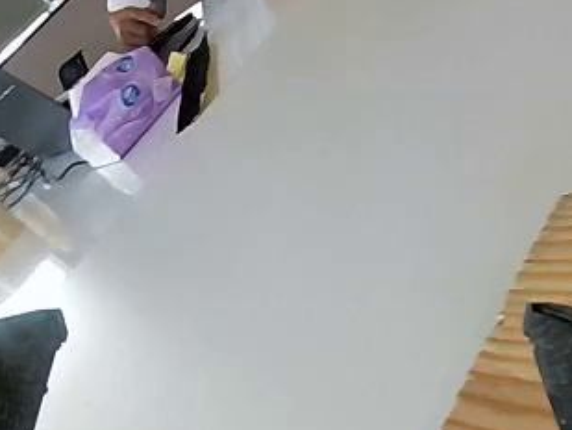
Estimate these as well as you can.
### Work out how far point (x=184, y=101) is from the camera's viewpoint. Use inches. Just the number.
24.0

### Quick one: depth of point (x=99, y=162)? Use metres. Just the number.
0.659

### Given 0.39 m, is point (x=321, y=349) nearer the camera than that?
yep

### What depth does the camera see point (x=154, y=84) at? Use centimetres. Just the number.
63.8

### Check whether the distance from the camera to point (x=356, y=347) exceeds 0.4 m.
nope

